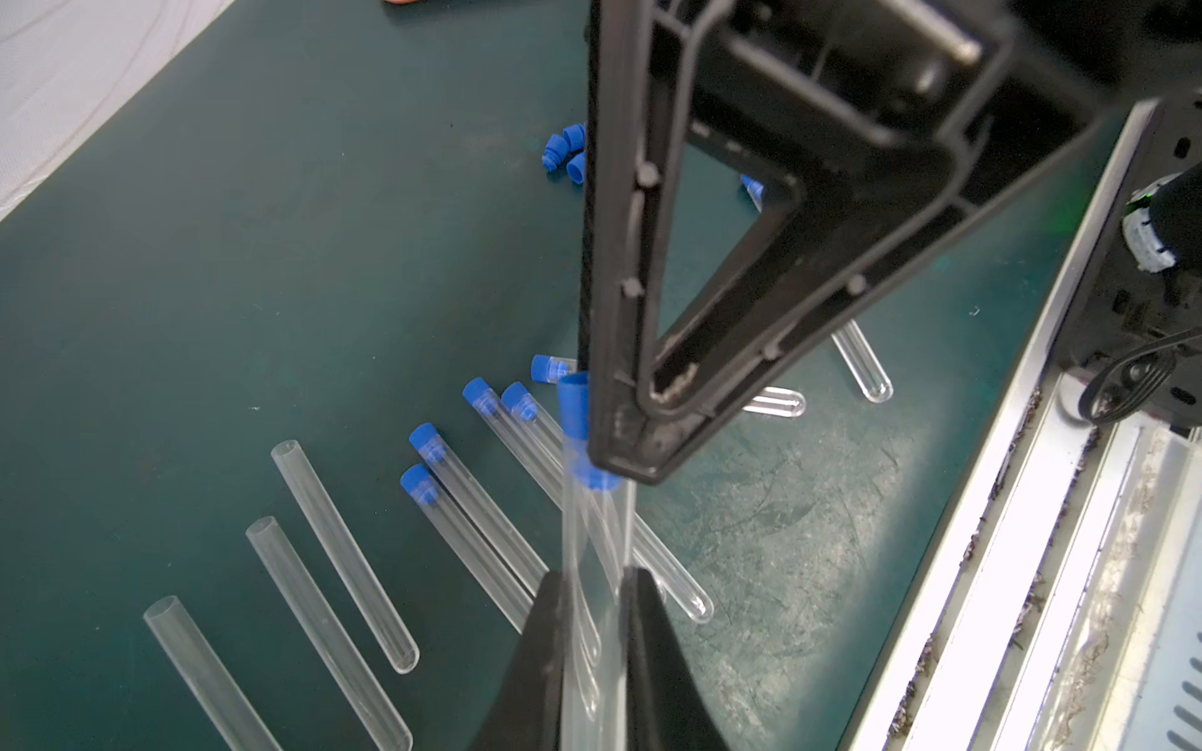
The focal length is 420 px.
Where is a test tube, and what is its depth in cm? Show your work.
Pixel: (385, 624)
Edges: (281, 443), (412, 669)
Span in the image = √((412 - 281)² + (669 - 443)²) = 261 px
Real span ≈ 15.2 cm
Depth = focal length · real span / span in the image = 420 · 15.2 / 261 = 24.5 cm
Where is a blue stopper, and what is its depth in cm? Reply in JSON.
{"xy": [419, 483], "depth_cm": 24.2}
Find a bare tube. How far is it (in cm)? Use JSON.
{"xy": [206, 676], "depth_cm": 23.3}
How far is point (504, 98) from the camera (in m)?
0.325
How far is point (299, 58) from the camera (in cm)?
36.6
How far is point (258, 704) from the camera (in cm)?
22.6
